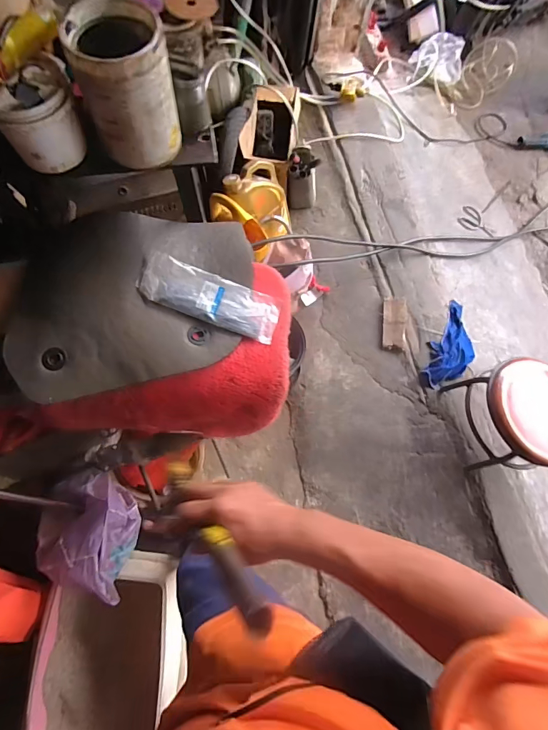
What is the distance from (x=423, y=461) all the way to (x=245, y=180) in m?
1.010

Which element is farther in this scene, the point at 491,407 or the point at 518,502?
the point at 518,502

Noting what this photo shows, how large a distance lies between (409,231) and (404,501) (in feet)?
2.940

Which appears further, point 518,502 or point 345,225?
point 345,225

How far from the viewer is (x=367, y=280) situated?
1.381 meters

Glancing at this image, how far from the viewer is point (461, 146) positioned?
5.553 feet

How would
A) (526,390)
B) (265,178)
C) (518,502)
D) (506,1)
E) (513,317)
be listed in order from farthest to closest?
(506,1) > (513,317) > (265,178) > (518,502) > (526,390)

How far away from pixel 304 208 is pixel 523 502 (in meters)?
1.172

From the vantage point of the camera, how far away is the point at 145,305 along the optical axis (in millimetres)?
729

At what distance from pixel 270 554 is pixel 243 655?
16.2 centimetres

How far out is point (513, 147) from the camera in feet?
5.773

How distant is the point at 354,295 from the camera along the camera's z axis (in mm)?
1384

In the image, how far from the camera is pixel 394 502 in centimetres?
119.6

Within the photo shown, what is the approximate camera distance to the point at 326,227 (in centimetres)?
146.7

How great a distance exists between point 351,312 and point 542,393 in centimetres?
59.1

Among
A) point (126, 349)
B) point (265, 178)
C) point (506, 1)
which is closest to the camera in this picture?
point (126, 349)

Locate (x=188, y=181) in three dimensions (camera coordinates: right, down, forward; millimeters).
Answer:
(-168, -363, 777)

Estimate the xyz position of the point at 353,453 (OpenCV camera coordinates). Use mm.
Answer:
(238, 267, 1221)

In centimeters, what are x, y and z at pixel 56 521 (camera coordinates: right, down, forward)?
(-54.9, 39.5, 101.3)

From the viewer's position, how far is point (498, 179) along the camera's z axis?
5.616 ft

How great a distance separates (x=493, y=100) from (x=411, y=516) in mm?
1875

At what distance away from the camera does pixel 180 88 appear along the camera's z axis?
628 mm

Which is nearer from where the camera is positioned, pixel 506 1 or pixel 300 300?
pixel 300 300
